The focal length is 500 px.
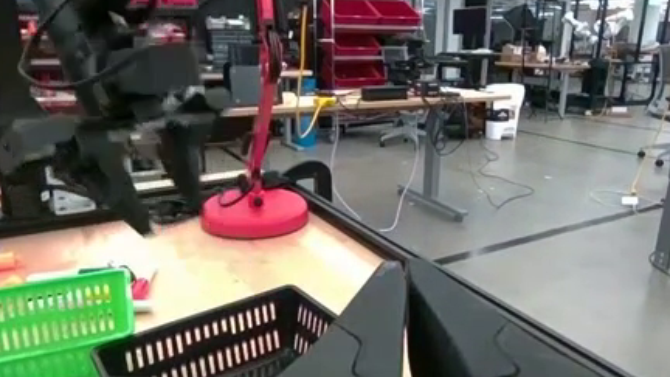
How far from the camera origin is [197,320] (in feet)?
1.183

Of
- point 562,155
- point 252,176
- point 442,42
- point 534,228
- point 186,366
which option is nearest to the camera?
point 186,366

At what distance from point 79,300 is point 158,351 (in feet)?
0.389

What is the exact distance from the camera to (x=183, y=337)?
357 mm

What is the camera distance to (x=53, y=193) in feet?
2.316

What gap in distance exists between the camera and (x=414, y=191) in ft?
11.195

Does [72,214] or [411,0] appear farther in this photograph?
[411,0]

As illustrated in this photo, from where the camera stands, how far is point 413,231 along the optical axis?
2811 millimetres

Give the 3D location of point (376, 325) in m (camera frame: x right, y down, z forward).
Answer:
(0.006, 0.020, 0.074)

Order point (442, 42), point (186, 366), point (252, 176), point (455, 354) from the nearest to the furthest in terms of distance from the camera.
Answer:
point (455, 354) → point (186, 366) → point (252, 176) → point (442, 42)

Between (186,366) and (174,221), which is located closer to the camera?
(186,366)

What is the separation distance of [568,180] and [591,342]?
7.009 feet

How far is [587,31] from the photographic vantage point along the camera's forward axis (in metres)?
5.303

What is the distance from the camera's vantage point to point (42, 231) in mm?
664

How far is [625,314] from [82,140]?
2157 millimetres

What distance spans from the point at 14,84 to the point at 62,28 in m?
0.294

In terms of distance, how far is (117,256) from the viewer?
595 millimetres

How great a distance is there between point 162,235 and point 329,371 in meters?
0.638

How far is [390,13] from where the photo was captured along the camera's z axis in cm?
512.8

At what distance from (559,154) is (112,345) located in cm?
465.2

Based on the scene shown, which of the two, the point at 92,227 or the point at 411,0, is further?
the point at 411,0

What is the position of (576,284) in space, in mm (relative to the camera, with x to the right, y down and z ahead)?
(1063, 424, 2188)

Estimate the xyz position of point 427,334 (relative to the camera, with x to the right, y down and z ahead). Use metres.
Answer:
(0.015, 0.024, 0.081)
